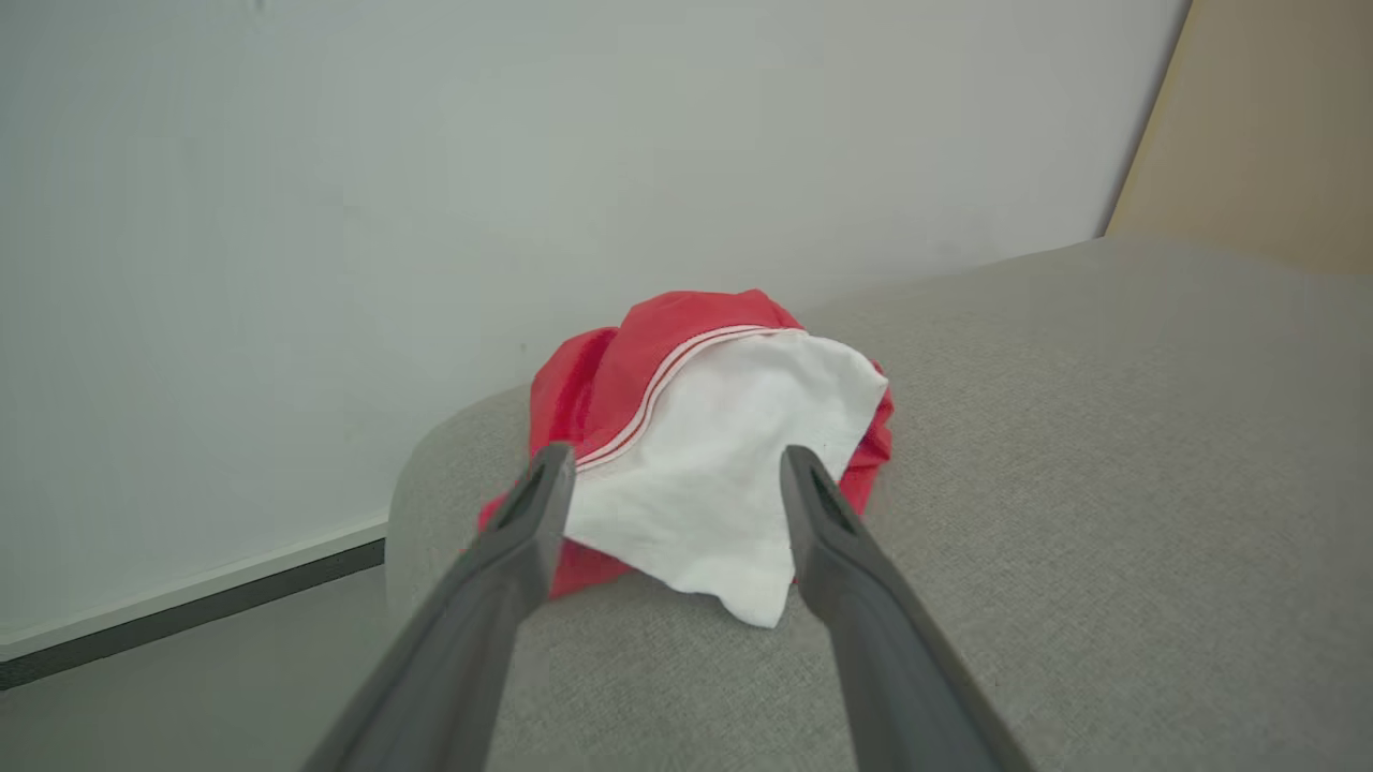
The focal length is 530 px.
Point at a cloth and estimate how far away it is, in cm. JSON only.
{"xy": [679, 395], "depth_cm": 21.3}
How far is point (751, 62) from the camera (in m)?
0.57
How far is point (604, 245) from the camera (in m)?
0.61
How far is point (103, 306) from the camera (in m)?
0.43
